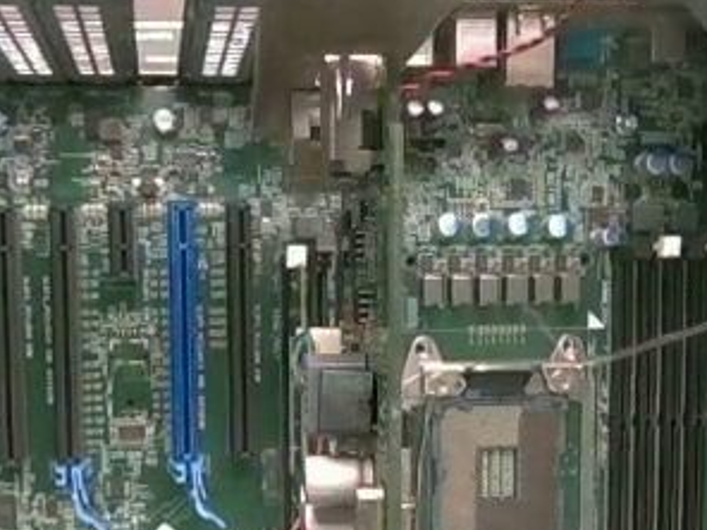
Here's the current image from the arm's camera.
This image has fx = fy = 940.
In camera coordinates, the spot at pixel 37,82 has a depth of 0.322 m.
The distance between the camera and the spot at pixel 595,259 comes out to 0.363 m.
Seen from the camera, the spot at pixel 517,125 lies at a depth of 0.358 m.
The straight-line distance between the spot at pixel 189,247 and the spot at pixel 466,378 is 0.113 m.
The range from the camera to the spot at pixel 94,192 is 0.327 m.
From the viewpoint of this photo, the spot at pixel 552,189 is 0.360 m away.
